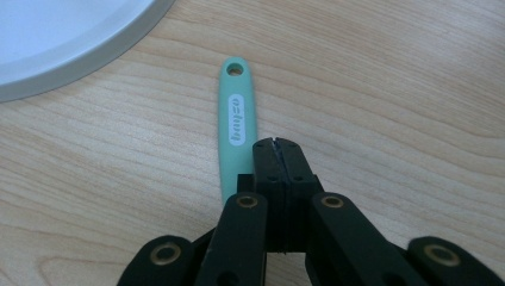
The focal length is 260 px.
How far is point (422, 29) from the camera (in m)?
0.14
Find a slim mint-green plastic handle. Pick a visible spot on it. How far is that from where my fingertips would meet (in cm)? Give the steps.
Where the fingertips would meet: at (272, 157), depth ≈ 11.2 cm
Slim mint-green plastic handle: at (237, 110), depth ≈ 11.7 cm
Forward = object depth - fingertip depth = 11.7 - 11.2 = 0.5 cm
Right of the fingertips ≈ -1.5 cm
Down from the fingertips ≈ -2.1 cm
Total distance = sqrt(forward^2 + right^2 + down^2) = sqrt(0.5^2 + (-1.5)^2 + (-2.1)^2) = 2.6 cm
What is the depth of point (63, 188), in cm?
11.3
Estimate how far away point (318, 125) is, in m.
0.12
